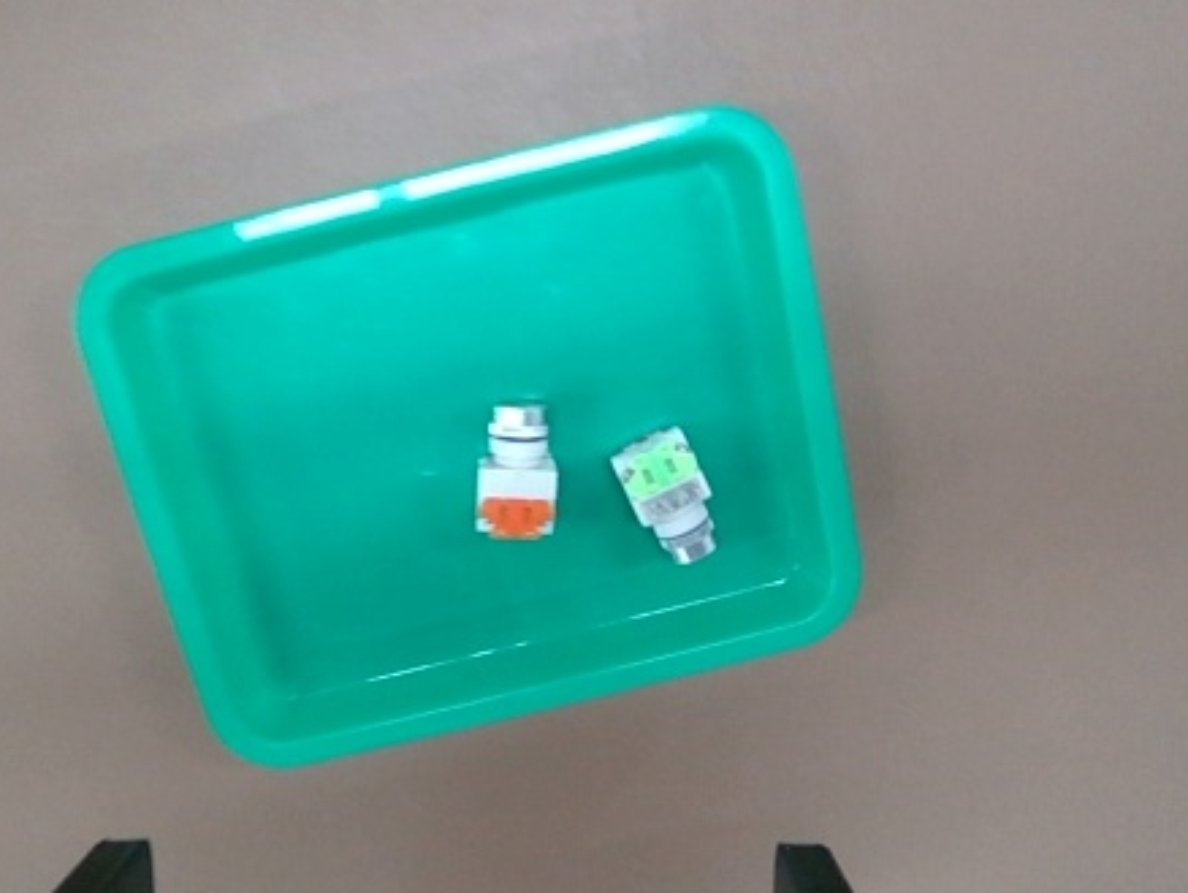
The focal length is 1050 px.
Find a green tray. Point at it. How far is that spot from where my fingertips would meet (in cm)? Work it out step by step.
Where the fingertips would meet: at (468, 868), depth ≈ 16.4 cm
Green tray: at (299, 365), depth ≈ 50.5 cm
Ahead = object depth − fingertip depth = 50.5 − 16.4 = 34.1 cm
Right of the fingertips ≈ -10.2 cm
Down from the fingertips ≈ -11.3 cm
Straight-line distance = √(ahead² + right² + down²) = √(34.1² + (-10.2)² + (-11.3)²) = 37.3 cm
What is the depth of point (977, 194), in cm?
50.4
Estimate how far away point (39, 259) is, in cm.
48.8
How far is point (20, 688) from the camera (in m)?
0.537
